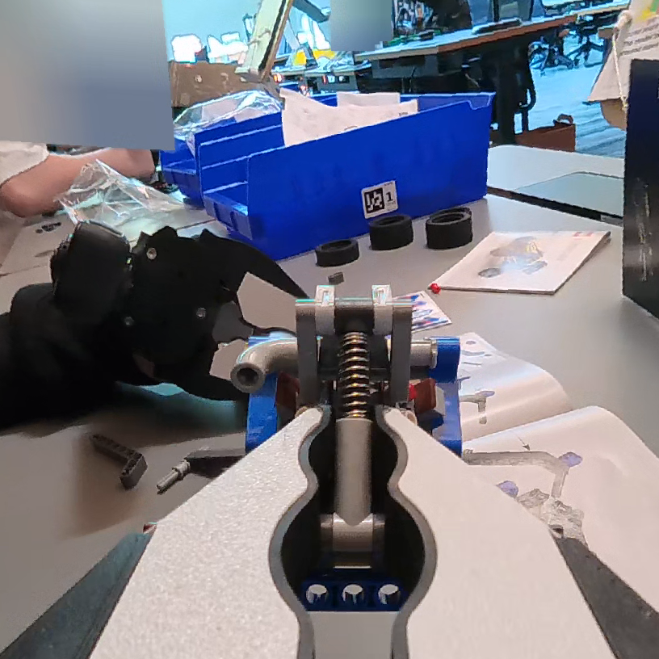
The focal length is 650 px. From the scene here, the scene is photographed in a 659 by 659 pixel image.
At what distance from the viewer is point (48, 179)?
125.3cm

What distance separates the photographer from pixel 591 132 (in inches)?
184.48

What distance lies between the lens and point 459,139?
746 mm

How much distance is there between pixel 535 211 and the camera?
2.266 ft

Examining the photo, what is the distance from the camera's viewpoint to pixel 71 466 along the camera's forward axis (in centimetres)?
38.2

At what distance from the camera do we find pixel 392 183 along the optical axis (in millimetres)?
735

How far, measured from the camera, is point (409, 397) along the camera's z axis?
0.504ft

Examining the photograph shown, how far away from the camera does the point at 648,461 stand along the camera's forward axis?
0.260 metres
